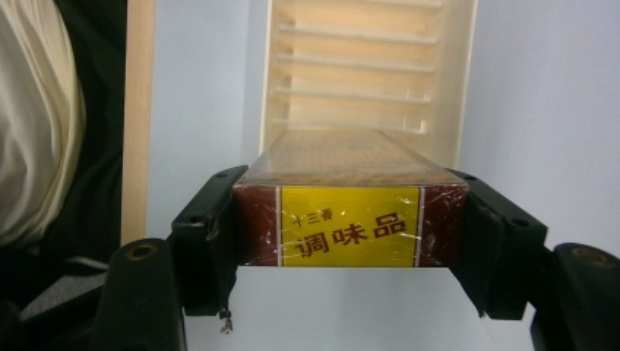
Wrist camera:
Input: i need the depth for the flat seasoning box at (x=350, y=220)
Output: Roughly 8.0 cm from the viewpoint.
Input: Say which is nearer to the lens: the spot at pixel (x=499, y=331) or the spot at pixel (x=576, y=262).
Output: The spot at pixel (x=576, y=262) is the nearer one.
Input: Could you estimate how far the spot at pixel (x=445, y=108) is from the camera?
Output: 23.2 cm from the camera.
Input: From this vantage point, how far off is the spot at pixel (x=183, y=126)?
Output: I'd say 30.6 cm.
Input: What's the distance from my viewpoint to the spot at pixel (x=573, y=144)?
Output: The depth is 31.1 cm.
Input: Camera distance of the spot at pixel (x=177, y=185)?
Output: Close to 31.3 cm.
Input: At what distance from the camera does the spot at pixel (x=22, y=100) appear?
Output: It's about 29.4 cm away.
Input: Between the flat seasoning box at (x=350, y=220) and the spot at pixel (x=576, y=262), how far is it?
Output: ~4.7 cm
